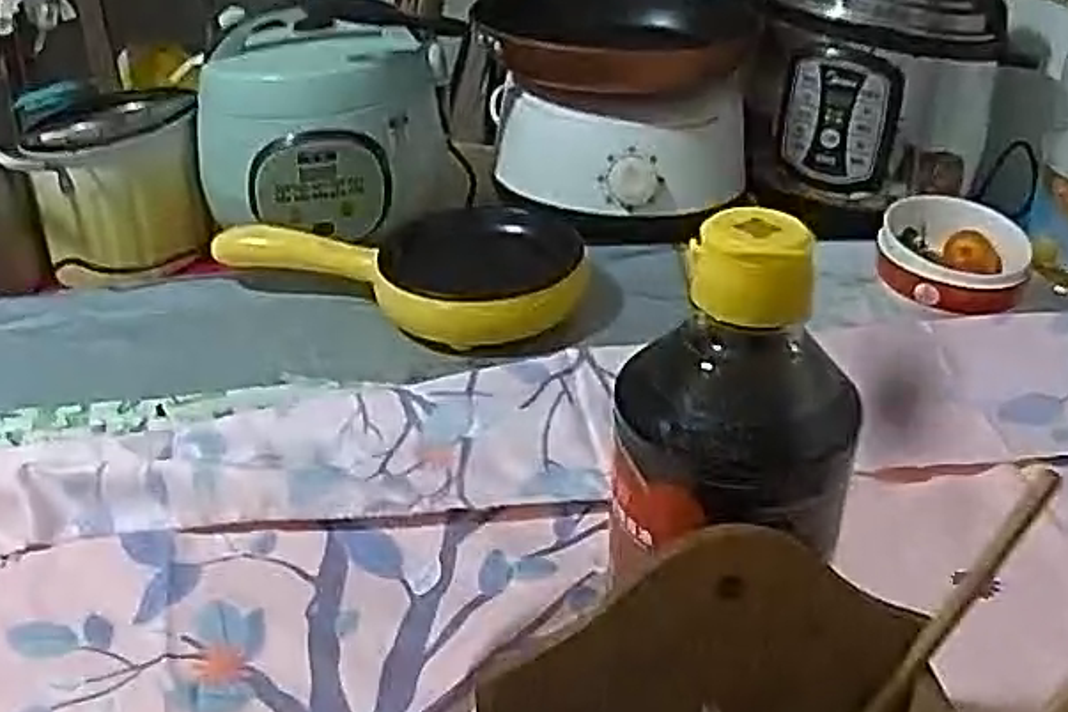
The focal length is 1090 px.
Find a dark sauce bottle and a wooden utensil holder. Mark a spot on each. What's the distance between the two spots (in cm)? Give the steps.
Dark sauce bottle: at (737, 417), depth ≈ 30.6 cm
Wooden utensil holder: at (746, 647), depth ≈ 32.1 cm
Difference across the image ≈ 6.7 cm
Depth difference = 32.1 - 30.6 = 1.5 cm
Total distance = √(difference across the image² + depth difference²) = √(6.7² + 1.5²) = 6.9 cm
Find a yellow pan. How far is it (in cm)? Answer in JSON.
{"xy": [480, 275], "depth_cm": 74.5}
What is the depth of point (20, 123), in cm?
81.9
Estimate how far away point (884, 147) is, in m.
0.91
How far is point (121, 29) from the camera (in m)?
1.80
